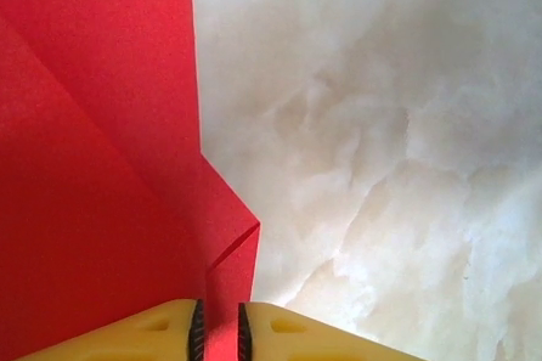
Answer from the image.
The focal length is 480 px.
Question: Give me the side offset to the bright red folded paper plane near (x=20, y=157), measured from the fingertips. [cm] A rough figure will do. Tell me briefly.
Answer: That's 3 cm left.

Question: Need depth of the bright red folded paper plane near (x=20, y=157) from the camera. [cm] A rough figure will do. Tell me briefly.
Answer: Looks like 7 cm.

